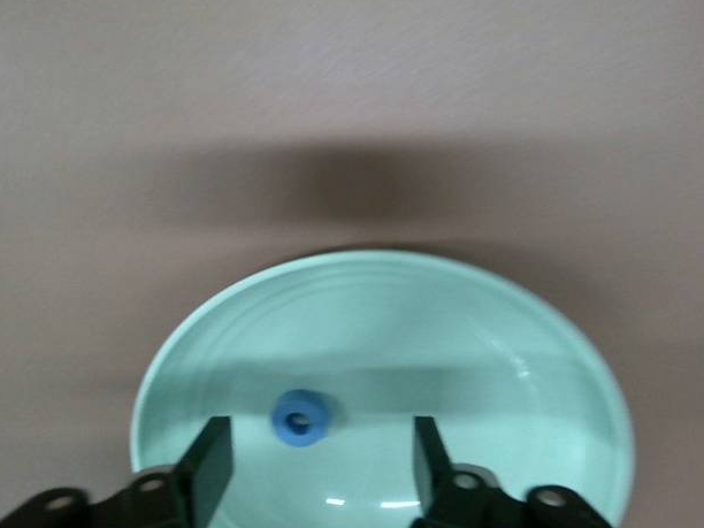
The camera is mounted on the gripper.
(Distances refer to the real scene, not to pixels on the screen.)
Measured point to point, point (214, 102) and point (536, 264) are 0.135 meters apart.
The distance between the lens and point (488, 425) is 0.189 meters.
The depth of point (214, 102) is 0.161 meters.
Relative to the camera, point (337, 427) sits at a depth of 0.195 meters.
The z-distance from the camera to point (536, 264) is 0.173 meters.
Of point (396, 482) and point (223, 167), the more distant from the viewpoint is point (396, 482).
